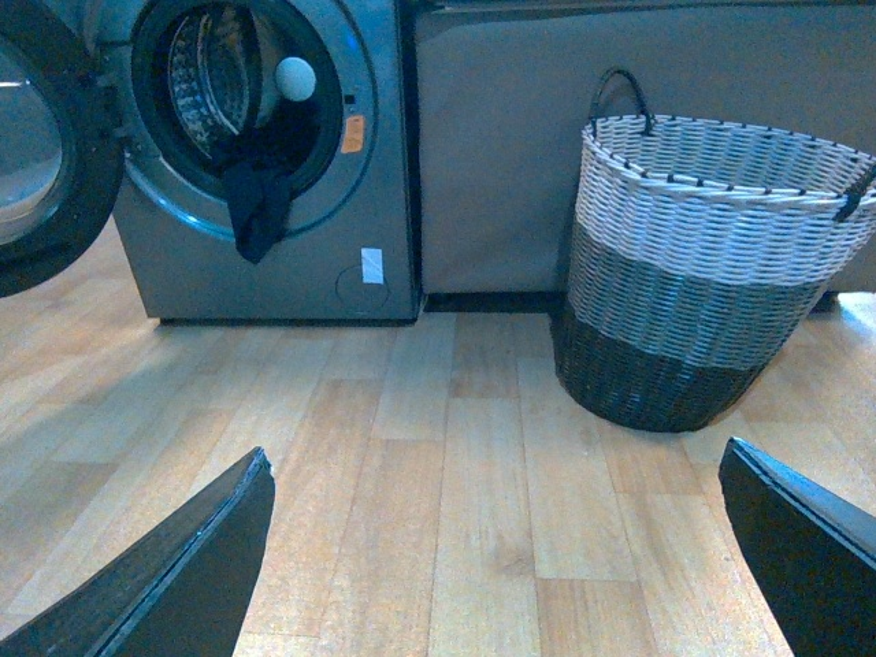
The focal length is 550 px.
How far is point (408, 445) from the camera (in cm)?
90.4
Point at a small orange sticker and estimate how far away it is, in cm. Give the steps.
Pixel: (353, 133)
Edges: (352, 152), (355, 115)
Size in pixels = √((355 − 352)² + (152 − 115)²) = 37 px
Physical size ≈ 6.4 cm
Distance from the camera = focal length × physical size / size in pixels = 550 × 6.4 / 37 = 95.1 cm
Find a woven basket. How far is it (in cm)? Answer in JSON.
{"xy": [716, 226], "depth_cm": 73.6}
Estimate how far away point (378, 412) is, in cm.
97.3
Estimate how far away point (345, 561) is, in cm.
70.8
